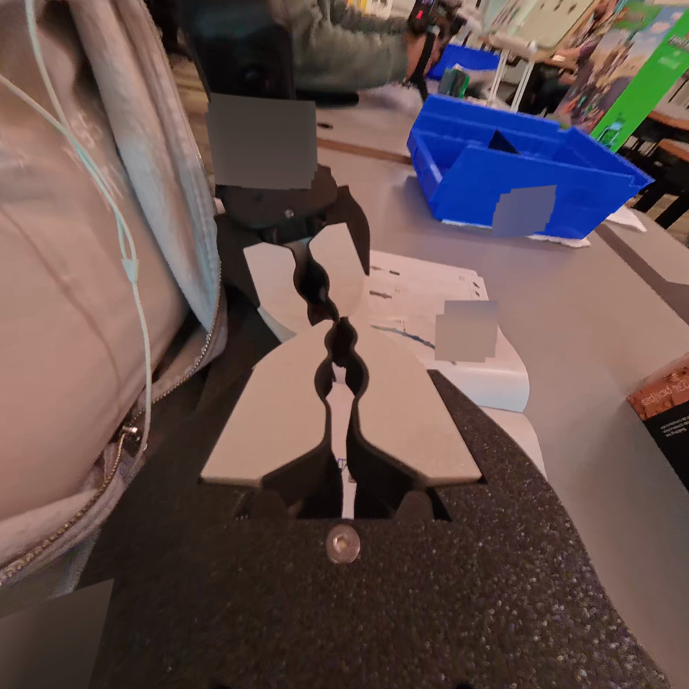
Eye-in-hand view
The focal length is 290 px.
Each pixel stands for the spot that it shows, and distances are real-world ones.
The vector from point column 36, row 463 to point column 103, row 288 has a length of 8.1 centimeters.
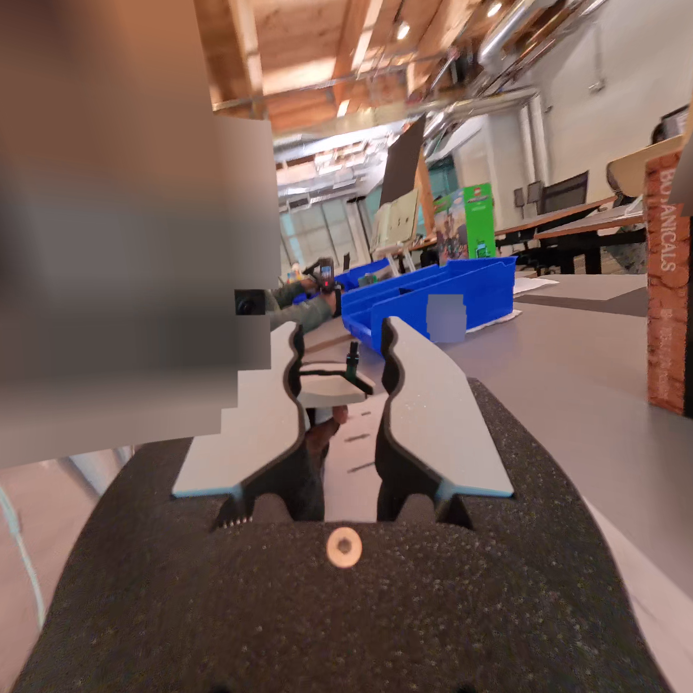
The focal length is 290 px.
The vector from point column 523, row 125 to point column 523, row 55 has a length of 130.8 centimeters.
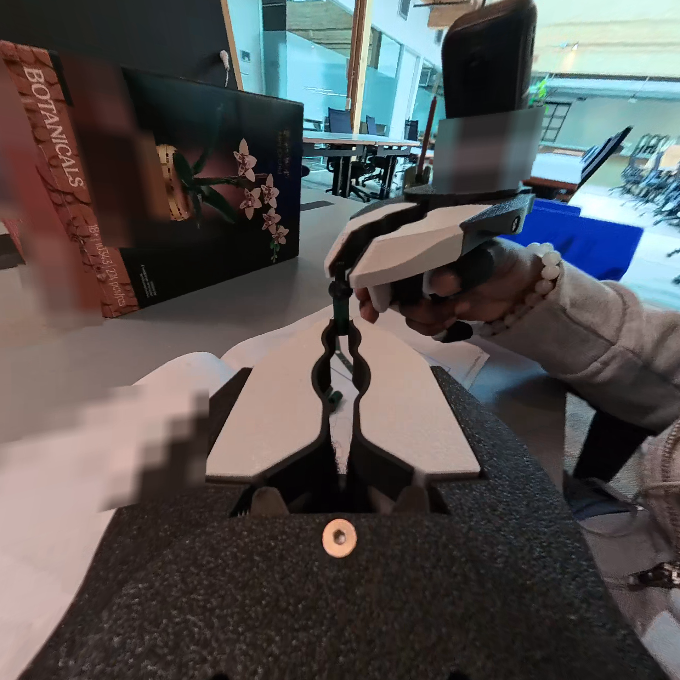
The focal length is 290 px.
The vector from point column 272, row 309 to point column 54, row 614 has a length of 25.6 centimeters.
